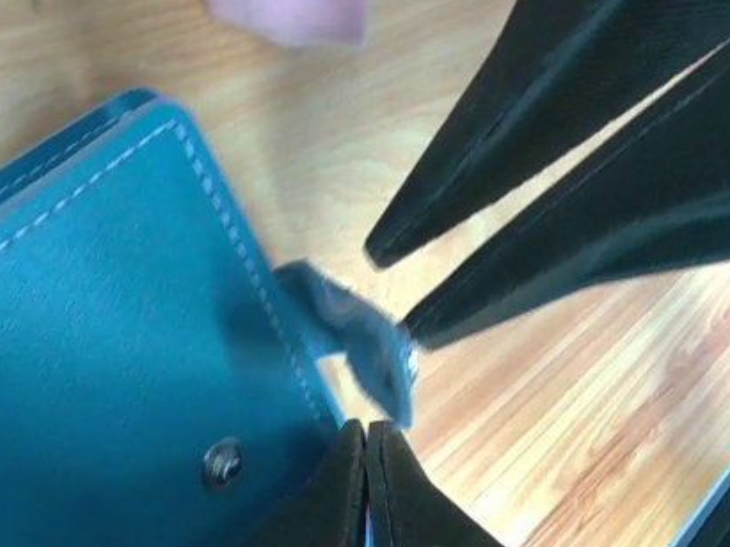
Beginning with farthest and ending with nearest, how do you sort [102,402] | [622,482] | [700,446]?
[700,446] > [622,482] > [102,402]

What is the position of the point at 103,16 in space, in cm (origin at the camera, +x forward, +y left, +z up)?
(12.6, 4.2, 4.1)

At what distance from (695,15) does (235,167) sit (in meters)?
0.08

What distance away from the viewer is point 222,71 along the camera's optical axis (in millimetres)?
142

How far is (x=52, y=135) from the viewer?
118mm

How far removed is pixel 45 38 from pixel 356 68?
0.210 ft

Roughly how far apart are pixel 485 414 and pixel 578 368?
0.150 feet

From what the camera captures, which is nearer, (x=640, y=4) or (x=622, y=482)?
(x=640, y=4)

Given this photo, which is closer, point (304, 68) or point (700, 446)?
point (304, 68)

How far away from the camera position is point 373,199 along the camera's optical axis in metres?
0.17

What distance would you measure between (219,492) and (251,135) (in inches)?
2.60

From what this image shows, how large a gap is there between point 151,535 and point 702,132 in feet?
0.30

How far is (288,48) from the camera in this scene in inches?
5.96

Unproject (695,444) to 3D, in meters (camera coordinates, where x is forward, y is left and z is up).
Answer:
(0.304, -0.134, -0.069)

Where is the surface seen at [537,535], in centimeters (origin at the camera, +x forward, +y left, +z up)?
(22.9, -5.3, -8.0)

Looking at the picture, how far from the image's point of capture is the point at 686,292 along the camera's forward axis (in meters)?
0.28

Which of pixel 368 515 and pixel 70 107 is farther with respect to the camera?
pixel 70 107

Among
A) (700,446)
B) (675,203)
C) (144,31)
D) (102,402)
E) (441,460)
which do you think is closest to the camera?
(675,203)

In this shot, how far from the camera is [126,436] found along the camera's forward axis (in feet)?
0.36

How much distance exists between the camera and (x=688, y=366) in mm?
292

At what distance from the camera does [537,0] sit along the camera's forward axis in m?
0.09

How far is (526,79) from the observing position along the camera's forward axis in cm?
9.4

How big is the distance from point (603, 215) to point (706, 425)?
0.836ft
